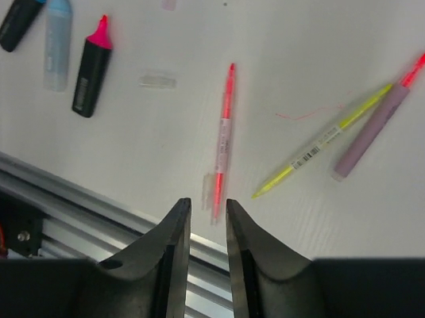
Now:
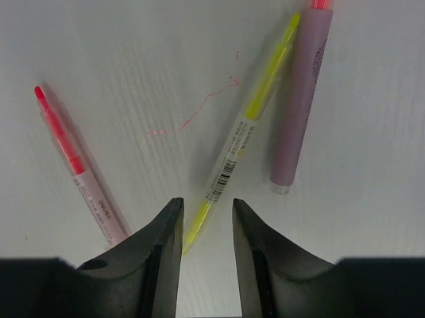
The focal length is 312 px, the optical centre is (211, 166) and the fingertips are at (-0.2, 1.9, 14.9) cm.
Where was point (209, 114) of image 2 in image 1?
[316, 118]
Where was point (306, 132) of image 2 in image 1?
[367, 150]
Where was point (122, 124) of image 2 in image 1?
[264, 102]
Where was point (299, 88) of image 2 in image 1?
[375, 122]
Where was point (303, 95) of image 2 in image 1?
[373, 128]
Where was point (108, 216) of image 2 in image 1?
[226, 151]
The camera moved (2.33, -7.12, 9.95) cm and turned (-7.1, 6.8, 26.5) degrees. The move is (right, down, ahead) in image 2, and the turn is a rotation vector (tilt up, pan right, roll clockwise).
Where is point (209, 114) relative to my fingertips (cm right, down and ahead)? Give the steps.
Match in image 1: (316, 118)
Lens distortion: small
With the camera's turn undone = (316, 118) rotated by (7.1, -6.8, -26.5) degrees = (239, 46)
Disparity in y = 46 - 114 = -68 px
Pixels from centre = 46 - 166 = -120 px
Depth = (focal length · move down - pixels from centre · move ahead) / disparity = (312 · (-7.12) - (-120) · 9.95) / (-68) = (-2221.44 - (-1194)) / (-68) = -1027.44 / (-68) = 15.1 cm
Right of the camera = (x - centre x) · depth / focal length = (209 - 211) · 15.1 / 312 = -0.1 cm
Down from the camera = (y - centre y) · depth / focal length = (114 - 166) · 15.1 / 312 = -2.5 cm
Offset = (right, down, depth) - fingertips = (-0.1, -2.5, 15.1) - (-0.2, 1.9, 14.9) = (0.1, -4.4, 0.2) cm
Is that point where the fingertips would close? no
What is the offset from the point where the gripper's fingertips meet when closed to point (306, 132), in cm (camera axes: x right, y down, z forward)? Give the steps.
Match in image 1: (367, 150)
Lens distortion: small
With the camera's turn undone = (367, 150) rotated by (7.1, -6.8, -26.5) degrees = (296, 55)
Disparity in y = 55 - 132 = -77 px
Pixels from centre = 55 - 166 = -111 px
Depth = (focal length · move down - pixels from centre · move ahead) / disparity = (312 · (-7.12) - (-111) · 9.95) / (-77) = (-2221.44 - (-1104.45)) / (-77) = -1116.99 / (-77) = 14.5 cm
Right of the camera = (x - centre x) · depth / focal length = (306 - 211) · 14.5 / 312 = 4.4 cm
Down from the camera = (y - centre y) · depth / focal length = (132 - 166) · 14.5 / 312 = -1.6 cm
Offset = (right, down, depth) - fingertips = (4.4, -1.6, 14.5) - (-0.2, 1.9, 14.9) = (4.6, -3.5, -0.4) cm
Is that point where the fingertips would close? no
